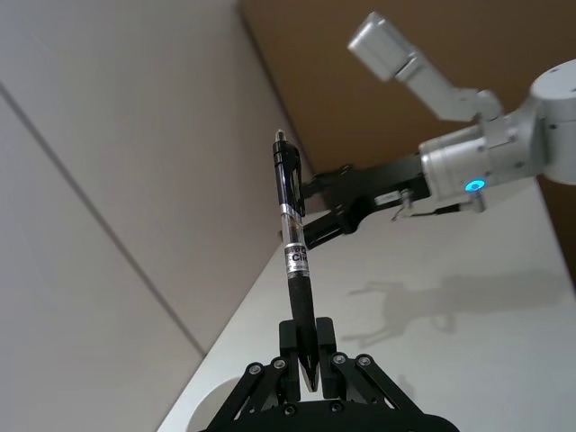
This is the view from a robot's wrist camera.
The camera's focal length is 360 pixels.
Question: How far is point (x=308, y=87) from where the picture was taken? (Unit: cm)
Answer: 84.6

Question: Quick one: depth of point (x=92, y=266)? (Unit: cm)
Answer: 46.3

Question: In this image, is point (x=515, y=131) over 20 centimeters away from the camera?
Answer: yes

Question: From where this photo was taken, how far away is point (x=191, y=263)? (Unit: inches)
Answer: 23.3

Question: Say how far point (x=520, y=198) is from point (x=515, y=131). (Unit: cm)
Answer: 39.3

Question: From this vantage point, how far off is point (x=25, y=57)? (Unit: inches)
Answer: 16.9

